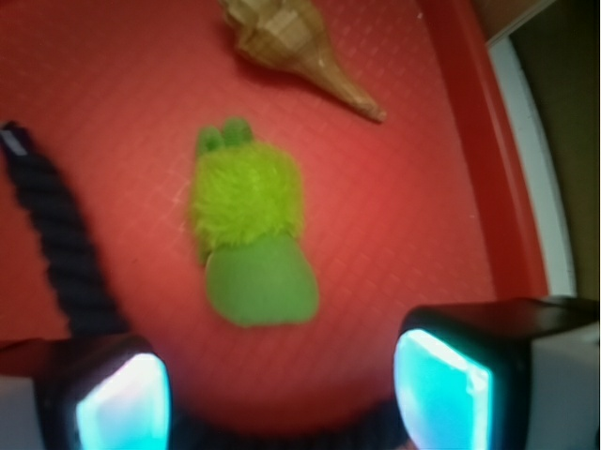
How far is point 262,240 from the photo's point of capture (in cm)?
9.4

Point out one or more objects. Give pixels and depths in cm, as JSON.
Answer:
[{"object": "toy", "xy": [249, 240], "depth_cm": 9.2}]

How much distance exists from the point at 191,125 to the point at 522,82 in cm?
18.4

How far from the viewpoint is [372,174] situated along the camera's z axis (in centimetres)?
13.6

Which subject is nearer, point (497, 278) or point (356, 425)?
point (356, 425)

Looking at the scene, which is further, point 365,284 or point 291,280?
point 365,284

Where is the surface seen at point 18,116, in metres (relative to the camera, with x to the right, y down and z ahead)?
(-0.106, -0.045, 0.112)

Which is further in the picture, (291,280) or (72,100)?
(72,100)

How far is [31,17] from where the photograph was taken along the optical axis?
0.116 m

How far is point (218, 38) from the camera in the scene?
5.08 inches

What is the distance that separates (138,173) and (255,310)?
72 millimetres

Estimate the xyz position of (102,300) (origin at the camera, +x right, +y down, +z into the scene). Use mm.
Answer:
(-61, 24, 101)

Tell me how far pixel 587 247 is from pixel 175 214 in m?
0.213

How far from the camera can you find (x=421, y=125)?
0.468 feet

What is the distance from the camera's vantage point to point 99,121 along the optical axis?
11.8 centimetres

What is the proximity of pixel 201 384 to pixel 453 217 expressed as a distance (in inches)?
5.14

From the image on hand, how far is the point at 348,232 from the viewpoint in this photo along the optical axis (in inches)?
5.19

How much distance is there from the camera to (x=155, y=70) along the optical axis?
123 millimetres
